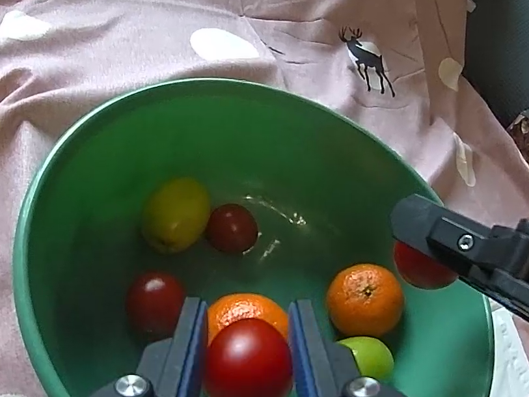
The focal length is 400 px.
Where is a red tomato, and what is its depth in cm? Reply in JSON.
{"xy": [248, 366], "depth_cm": 10.6}
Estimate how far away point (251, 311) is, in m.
0.163
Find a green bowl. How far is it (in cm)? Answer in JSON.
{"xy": [56, 203], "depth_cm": 13.8}
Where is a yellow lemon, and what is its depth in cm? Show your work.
Location: (177, 213)
Edges: (176, 177), (176, 252)
Size in the image = 252 - 177 = 75 px
Physical size ≈ 3.9 cm
Distance = focal length * physical size / size in the image = 400 * 3.9 / 75 = 20.8 cm
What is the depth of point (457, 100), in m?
0.518
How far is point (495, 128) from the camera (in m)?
0.500
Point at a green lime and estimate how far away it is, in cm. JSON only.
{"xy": [372, 359], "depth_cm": 18.0}
